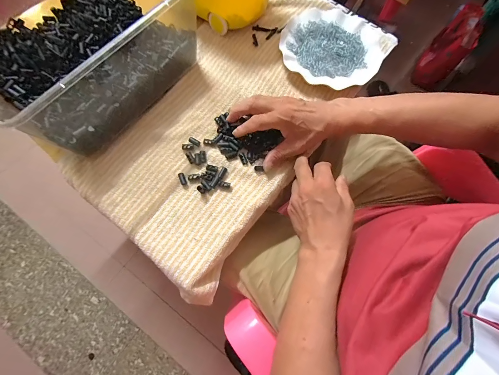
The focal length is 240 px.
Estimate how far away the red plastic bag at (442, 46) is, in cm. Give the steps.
Edge pixels: (482, 8), (417, 87)
Real size: about 43.3 cm
Apparent size = sqrt((482 - 417)^2 + (87 - 8)^2) = 102 px
Distance = focal length * real size / apparent size = 240 * 43.3 / 102 = 101.9 cm
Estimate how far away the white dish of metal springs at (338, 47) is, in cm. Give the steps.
Edge pixels: (279, 44), (397, 44)
Real size: about 22.3 cm
Apparent size = 397 - 279 = 118 px
Distance = focal length * real size / apparent size = 240 * 22.3 / 118 = 45.4 cm
